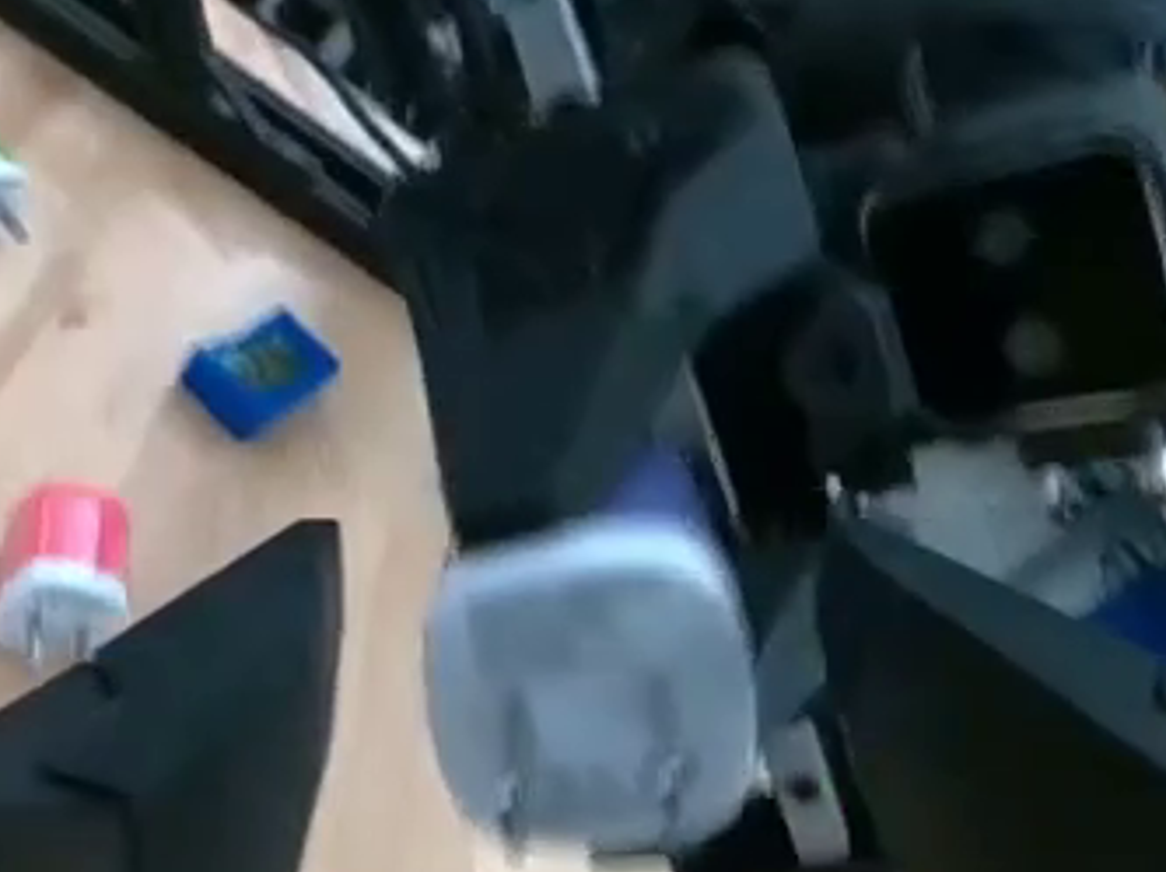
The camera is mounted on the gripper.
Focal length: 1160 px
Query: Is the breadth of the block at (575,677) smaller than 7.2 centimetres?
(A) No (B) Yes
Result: (B) Yes
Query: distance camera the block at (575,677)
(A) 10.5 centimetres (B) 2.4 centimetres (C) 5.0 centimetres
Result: (A) 10.5 centimetres
